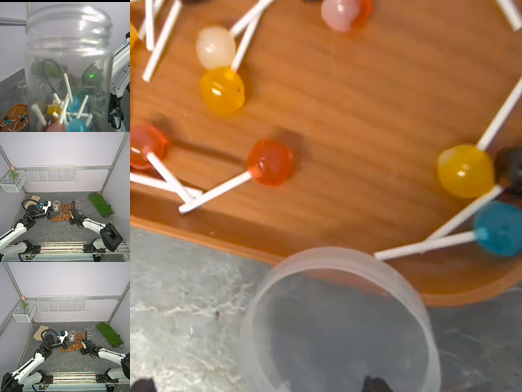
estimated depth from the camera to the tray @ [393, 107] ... 137 mm.
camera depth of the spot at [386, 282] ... 121 mm.
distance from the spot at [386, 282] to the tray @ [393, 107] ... 52 mm.
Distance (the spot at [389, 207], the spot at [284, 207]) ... 34 mm.
